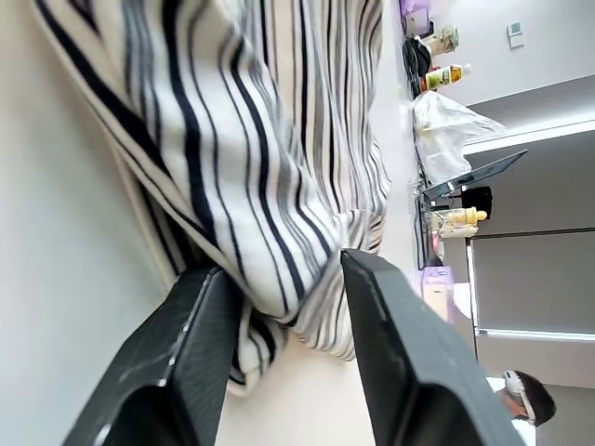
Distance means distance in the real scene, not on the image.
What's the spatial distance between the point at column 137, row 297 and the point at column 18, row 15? Measured point to point, the point at column 137, row 297 and the point at column 18, row 15 are 7.1 centimeters apart.
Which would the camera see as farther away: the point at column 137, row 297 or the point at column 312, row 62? Checking the point at column 137, row 297 against the point at column 312, row 62, the farther from the camera turns out to be the point at column 312, row 62.
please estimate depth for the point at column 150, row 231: The point at column 150, row 231 lies at roughly 7.5 centimeters from the camera.
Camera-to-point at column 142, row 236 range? The depth of the point at column 142, row 236 is 7.5 centimeters.
